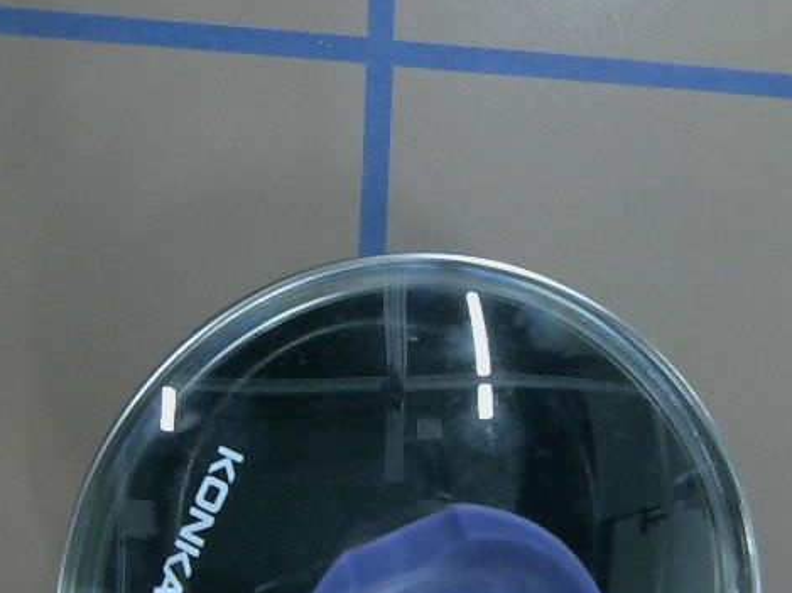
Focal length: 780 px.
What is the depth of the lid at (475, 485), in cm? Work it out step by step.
True size: about 16.8 cm
Endpoints: (85, 485), (737, 485)
Apparent size = 737 - 85 = 652 px
Distance = focal length * true size / apparent size = 780 * 16.8 / 652 = 20.1 cm
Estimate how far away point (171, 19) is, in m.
0.286
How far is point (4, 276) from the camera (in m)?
0.273
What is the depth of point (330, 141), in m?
0.290
